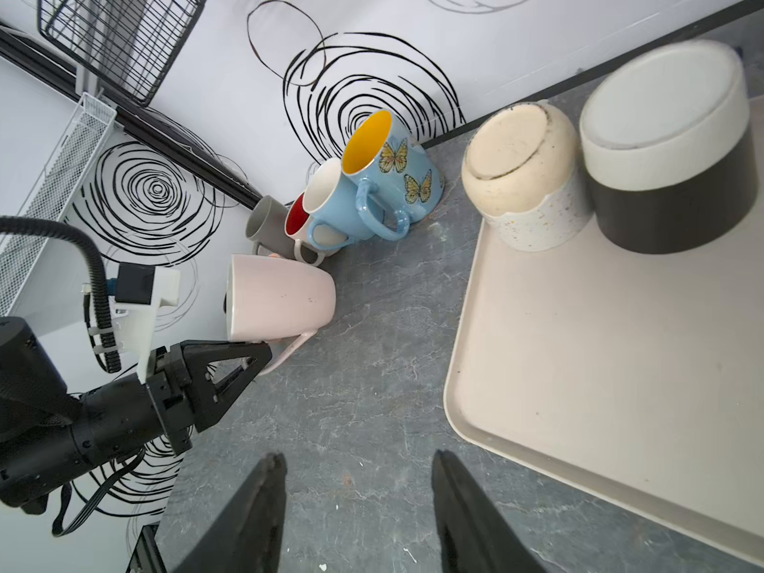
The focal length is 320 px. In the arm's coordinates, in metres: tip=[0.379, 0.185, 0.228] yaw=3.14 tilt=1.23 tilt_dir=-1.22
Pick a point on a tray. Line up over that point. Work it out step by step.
Tray: pixel (637, 373)
Where the gripper would land: (568, 500)
Gap right in the picture ≈ 0.069 m
Gap up in the picture ≈ 0.065 m
Picture right, in the arm's axes = (cos(yaw), sin(yaw)) = (cos(3.14), sin(3.14)) = (-1.000, 0.002)
Picture up, in the arm's axes = (-sin(yaw), cos(yaw)) = (-0.002, -1.000)
Move = gap right * picture right + gap up * picture up = 0.069 * (-1.000, 0.002) + 0.065 * (-0.002, -1.000) = (-0.069, -0.065) m
Goal = tip + move = (0.379, 0.185) + (-0.069, -0.065) = (0.310, 0.120) m
Length of the move = sqrt((-0.069)^2 + (-0.065)^2) = 0.095 m
Lined up to begin with (within 0.02 m)? 0.095 >= 0.02, so no
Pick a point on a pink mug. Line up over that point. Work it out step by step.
Pink mug: pixel (281, 295)
Where the gripper would land: (568, 500)
Gap right in the picture ≈ -0.148 m
Gap up in the picture ≈ 0.153 m
Picture right, in the arm's axes = (cos(yaw), sin(yaw)) = (cos(3.14), sin(3.14)) = (-1.000, 0.002)
Picture up, in the arm's axes = (-sin(yaw), cos(yaw)) = (-0.002, -1.000)
Move = gap right * picture right + gap up * picture up = -0.148 * (-1.000, 0.002) + 0.153 * (-0.002, -1.000) = (0.148, -0.153) m
Goal = tip + move = (0.379, 0.185) + (0.148, -0.153) = (0.527, 0.032) m
Length of the move = sqrt(0.148^2 + (-0.153)^2) = 0.213 m
Lined up to begin with (within 0.02 m)? 0.213 >= 0.02, so no
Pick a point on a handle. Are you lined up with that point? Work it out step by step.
Handle: pixel (366, 185)
Where the gripper would land: (568, 500)
Gap right in the picture ≈ -0.079 m
Gap up in the picture ≈ 0.285 m
Picture right, in the arm's axes = (cos(yaw), sin(yaw)) = (cos(3.14), sin(3.14)) = (-1.000, 0.002)
Picture up, in the arm's axes = (-sin(yaw), cos(yaw)) = (-0.002, -1.000)
Move = gap right * picture right + gap up * picture up = -0.079 * (-1.000, 0.002) + 0.285 * (-0.002, -1.000) = (0.078, -0.285) m
Goal = tip + move = (0.379, 0.185) + (0.078, -0.285) = (0.457, -0.100) m
Length of the move = sqrt(0.078^2 + (-0.285)^2) = 0.295 m
Lined up (within 0.02 m)? 0.295 >= 0.02, so no
